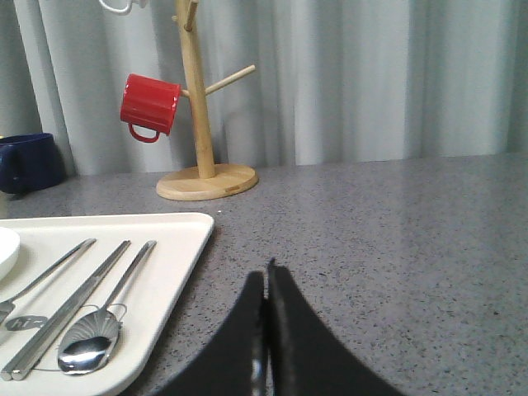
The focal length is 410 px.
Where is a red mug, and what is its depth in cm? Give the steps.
Location: (149, 102)
Opposite edges: (122, 104), (173, 116)
Apparent span = √((173 − 122)² + (116 − 104)²) = 52 px
Actual span ≈ 6.5 cm
Distance = focal length × actual span / apparent span = 410 × 6.5 / 52 = 51.2 cm
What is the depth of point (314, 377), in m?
0.065
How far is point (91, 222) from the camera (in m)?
0.473
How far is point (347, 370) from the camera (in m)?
0.067
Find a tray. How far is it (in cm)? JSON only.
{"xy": [149, 296], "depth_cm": 32.8}
